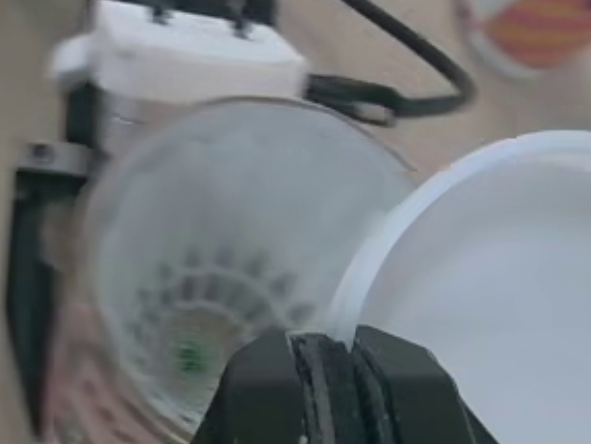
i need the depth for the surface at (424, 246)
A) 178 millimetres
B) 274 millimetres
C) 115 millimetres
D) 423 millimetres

C)

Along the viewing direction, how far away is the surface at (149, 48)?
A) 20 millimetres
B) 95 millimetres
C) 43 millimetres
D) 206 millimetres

D)

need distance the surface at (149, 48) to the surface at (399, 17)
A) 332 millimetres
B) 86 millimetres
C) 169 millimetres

C)

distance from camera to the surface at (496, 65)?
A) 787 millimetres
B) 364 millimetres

B)

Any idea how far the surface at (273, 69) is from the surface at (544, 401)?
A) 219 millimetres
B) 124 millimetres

B)

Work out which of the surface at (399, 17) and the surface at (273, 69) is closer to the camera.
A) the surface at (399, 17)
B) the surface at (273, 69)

B)

